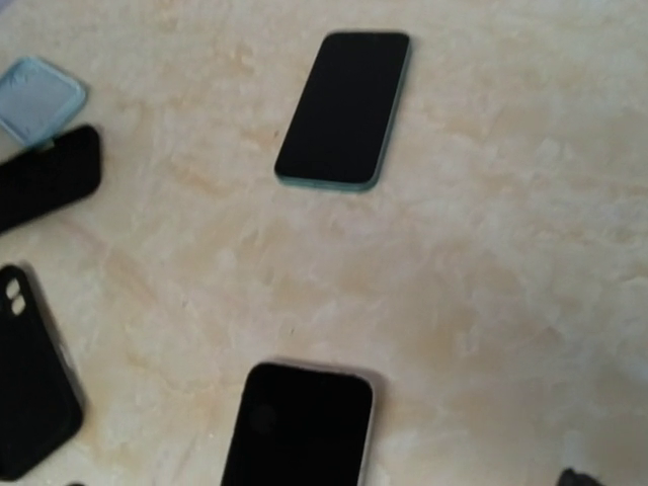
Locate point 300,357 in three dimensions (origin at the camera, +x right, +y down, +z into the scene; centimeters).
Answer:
(-1.0, 6.3, 28.2)

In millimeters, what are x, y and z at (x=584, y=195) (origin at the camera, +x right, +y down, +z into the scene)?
(160, -29, 290)

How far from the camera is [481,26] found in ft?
1.24

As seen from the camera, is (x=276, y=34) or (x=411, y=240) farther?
(x=276, y=34)

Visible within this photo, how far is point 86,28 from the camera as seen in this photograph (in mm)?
517

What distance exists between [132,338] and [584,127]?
323 mm

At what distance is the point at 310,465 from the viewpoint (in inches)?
9.59

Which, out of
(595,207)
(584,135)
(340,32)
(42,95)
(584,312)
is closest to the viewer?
(584,312)

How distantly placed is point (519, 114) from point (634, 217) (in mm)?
102

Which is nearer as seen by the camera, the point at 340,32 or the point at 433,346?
the point at 433,346

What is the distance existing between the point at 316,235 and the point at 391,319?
0.07 metres

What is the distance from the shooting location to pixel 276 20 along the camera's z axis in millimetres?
438

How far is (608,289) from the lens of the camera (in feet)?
0.85

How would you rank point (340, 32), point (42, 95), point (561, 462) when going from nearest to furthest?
1. point (561, 462)
2. point (340, 32)
3. point (42, 95)

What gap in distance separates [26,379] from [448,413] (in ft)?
0.87

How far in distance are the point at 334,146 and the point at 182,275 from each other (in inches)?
5.14

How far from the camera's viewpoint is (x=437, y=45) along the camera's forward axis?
0.38 m

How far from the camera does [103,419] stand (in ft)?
0.95

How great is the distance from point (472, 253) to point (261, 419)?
14.9 centimetres

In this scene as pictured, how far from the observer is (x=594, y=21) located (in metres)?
0.36

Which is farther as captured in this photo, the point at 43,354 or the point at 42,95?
the point at 42,95

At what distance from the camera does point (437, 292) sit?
0.28 metres

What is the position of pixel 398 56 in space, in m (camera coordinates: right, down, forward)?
(0.059, -0.138, 0.367)
